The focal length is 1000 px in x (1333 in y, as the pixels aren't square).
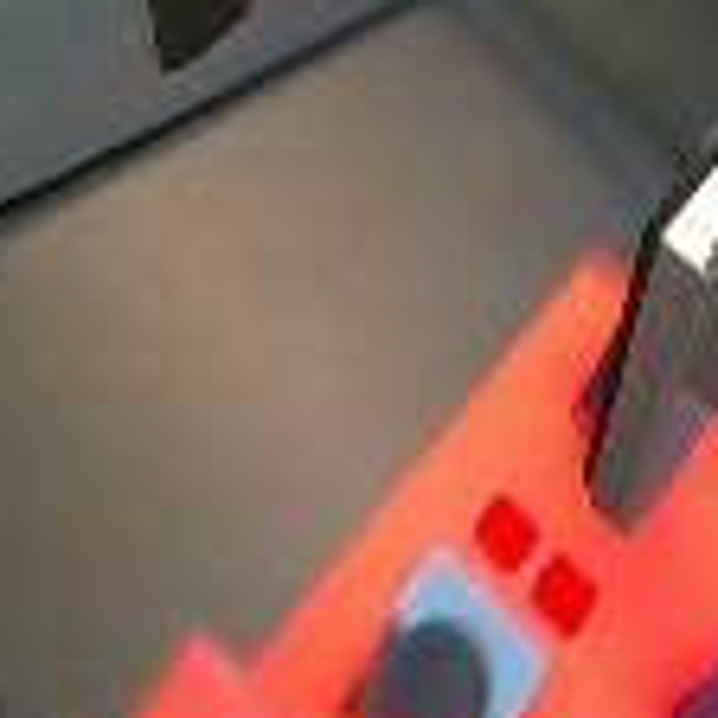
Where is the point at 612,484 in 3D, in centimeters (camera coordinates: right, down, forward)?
(3.3, 1.2, 13.0)

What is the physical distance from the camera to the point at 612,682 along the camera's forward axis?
0.33m

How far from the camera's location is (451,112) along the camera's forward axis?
1.734ft

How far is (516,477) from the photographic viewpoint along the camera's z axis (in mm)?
356

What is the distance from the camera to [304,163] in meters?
0.48

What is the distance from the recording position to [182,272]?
433 mm

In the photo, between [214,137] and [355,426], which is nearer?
[355,426]

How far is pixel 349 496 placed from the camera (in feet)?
1.30

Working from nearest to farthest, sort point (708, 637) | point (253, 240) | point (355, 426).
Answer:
point (708, 637), point (355, 426), point (253, 240)

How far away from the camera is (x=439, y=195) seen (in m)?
0.49

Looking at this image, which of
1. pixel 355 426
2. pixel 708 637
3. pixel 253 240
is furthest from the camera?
pixel 253 240

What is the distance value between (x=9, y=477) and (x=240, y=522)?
0.09 m

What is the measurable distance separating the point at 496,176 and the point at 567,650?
23.3cm

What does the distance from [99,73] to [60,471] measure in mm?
146

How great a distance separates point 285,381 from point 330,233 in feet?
0.23

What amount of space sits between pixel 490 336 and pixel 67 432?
189mm

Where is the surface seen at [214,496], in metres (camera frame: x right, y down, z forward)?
(-0.055, 0.040, 0.382)

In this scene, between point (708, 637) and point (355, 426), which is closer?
point (708, 637)

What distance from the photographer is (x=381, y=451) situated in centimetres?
41.1

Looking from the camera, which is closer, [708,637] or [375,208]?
[708,637]

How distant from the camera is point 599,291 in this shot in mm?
412

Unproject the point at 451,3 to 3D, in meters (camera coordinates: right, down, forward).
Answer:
(0.053, -0.152, 0.575)

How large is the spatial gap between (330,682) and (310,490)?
0.10 m
